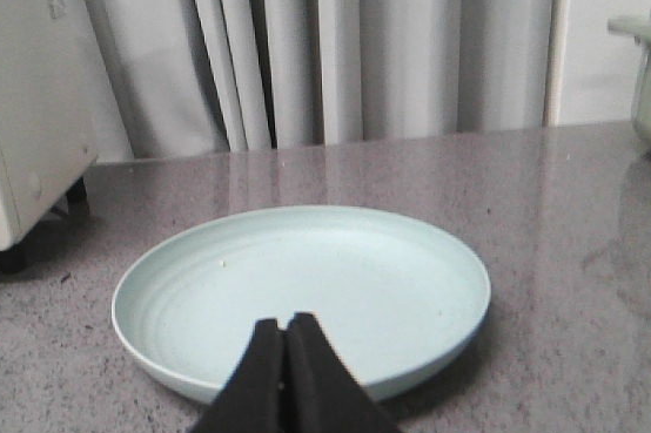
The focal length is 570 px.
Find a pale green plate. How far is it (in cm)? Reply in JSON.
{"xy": [397, 293], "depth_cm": 33.2}
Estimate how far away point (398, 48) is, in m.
0.666
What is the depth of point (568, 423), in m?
0.237
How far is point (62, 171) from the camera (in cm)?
46.0
